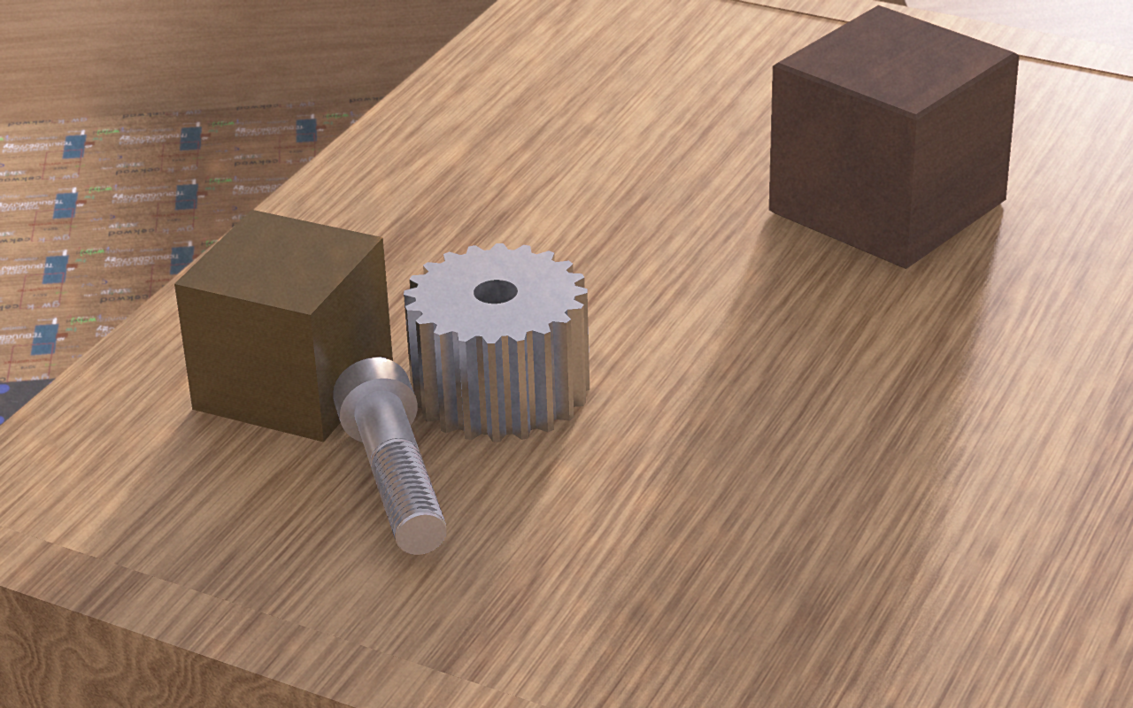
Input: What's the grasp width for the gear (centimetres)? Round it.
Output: 4
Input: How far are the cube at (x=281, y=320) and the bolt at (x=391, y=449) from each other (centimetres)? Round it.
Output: 3
